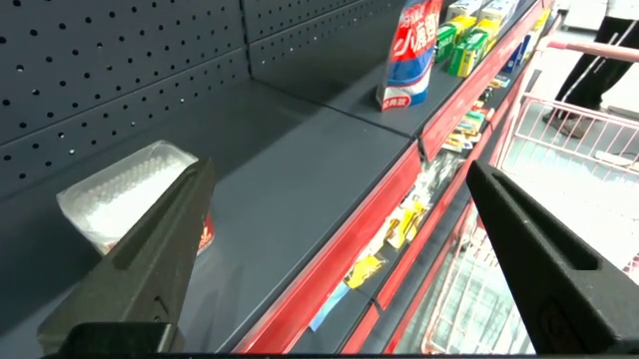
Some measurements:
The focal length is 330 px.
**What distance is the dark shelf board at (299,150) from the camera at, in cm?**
40.2

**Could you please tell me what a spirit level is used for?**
A spirit level is used to check whether a surface is perfectly horizontal or vertical.

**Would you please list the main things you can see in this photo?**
In view are dark shelves with red edges, a perforated back panel, a clear-topped pack, several colourful packaged products, a wire shopping cart, part of a person and two dark gripper fingers.

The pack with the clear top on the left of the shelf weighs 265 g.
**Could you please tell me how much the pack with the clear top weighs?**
The pack with the clear top weighs 265 g.

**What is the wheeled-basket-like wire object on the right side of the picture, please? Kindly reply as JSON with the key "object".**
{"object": "shopping cart"}

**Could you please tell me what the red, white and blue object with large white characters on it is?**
It is a packaged product with a red, white and blue wrapper, standing on the shelf.

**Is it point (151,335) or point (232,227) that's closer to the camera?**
point (151,335)

